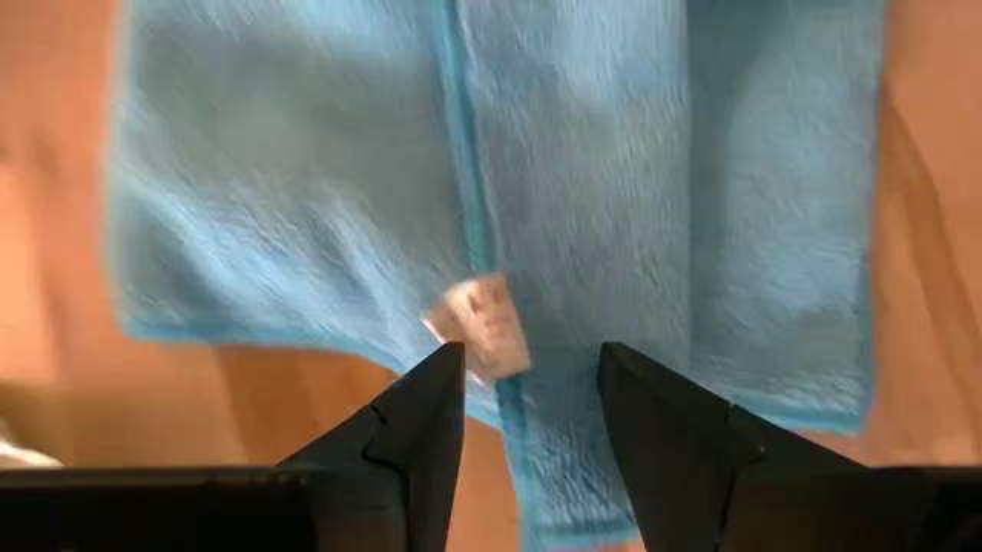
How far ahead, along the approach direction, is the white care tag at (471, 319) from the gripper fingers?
approx. 0.6 in
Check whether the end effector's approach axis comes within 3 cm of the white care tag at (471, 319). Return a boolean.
true
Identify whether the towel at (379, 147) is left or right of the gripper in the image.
left
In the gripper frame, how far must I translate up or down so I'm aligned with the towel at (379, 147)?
up 1.7 in
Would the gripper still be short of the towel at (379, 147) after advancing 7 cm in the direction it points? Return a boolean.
false
